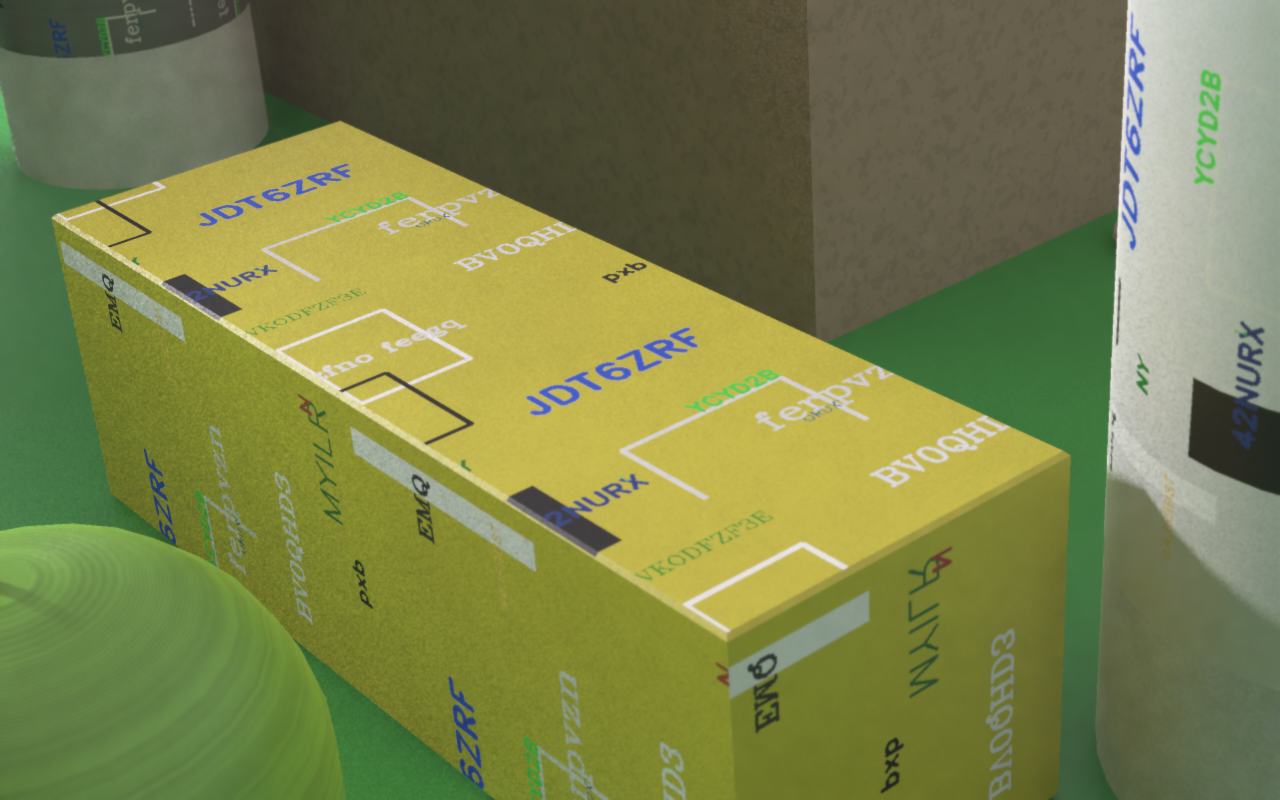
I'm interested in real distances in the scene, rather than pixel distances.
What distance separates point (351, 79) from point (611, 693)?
355 mm

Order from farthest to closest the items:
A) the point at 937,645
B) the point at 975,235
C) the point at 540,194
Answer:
the point at 540,194, the point at 975,235, the point at 937,645

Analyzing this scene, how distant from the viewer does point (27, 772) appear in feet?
0.876

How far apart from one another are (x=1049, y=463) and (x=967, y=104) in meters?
0.203

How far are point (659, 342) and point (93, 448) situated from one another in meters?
0.174

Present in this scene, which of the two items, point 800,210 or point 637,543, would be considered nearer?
point 637,543

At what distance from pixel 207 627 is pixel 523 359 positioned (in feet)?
0.290

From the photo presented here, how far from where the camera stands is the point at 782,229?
19.49 inches

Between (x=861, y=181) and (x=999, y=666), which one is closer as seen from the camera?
(x=999, y=666)

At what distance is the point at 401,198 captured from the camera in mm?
424

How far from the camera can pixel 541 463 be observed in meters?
0.329

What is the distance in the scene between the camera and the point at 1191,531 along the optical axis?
311mm

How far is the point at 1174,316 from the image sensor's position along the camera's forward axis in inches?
11.82

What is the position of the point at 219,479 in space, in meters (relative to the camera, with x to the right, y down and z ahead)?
(-0.081, 0.015, 0.408)

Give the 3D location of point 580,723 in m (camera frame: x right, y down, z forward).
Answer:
(-0.009, 0.050, 0.327)

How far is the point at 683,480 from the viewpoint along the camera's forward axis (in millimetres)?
321

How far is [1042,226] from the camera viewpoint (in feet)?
1.772

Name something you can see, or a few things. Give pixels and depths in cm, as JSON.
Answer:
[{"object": "box", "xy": [570, 491], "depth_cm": 32.1}]
